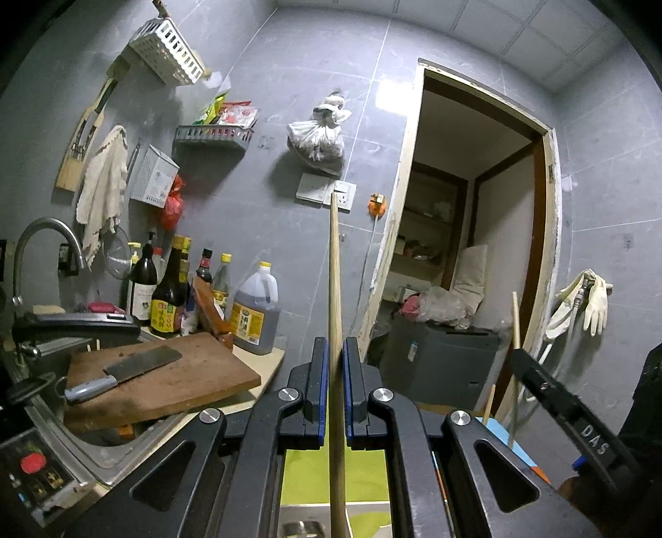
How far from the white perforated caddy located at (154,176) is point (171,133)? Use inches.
Going straight from point (171,133) to the white perforated caddy located at (154,176) covers 7.7 in.
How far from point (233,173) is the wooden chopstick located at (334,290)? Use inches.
Going straight from the wooden chopstick located at (334,290) to point (233,173) covers 30.0 in.
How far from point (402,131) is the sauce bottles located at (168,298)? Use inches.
Going straight from the sauce bottles located at (168,298) to point (402,131) covers 34.6 in.
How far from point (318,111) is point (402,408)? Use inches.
Going straight from point (402,408) to point (318,111) covers 31.2 in.
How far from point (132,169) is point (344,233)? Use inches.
Going straight from point (344,233) to point (132,169) covers 26.5 in.
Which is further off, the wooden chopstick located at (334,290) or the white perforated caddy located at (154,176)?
Comparing how far the wooden chopstick located at (334,290) and the white perforated caddy located at (154,176) are from the camera, the farther is the white perforated caddy.
